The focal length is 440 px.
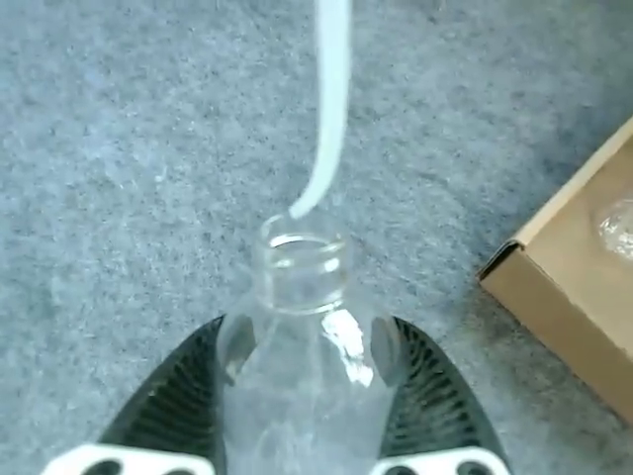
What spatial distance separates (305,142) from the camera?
22.9 cm

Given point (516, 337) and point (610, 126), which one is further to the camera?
point (610, 126)

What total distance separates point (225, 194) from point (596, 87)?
8.56 inches

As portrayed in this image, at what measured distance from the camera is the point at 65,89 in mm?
236

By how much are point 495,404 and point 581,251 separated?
8.4 centimetres

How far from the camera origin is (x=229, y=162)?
222mm

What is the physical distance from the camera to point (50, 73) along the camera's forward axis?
0.788 feet

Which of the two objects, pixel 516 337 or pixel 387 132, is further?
pixel 387 132

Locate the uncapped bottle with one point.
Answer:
(298,328)

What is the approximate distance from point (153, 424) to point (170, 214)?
14.4cm

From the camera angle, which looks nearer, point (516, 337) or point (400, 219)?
point (516, 337)

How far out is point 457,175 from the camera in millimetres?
225

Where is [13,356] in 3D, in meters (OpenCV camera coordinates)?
(-0.126, 0.048, 0.179)

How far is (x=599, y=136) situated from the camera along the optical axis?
241 millimetres

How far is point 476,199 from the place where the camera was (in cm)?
22.0

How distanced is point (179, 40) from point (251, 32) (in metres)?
0.041

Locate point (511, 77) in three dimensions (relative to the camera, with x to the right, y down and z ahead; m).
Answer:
(0.105, -0.091, 0.255)

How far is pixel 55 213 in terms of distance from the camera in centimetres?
20.6
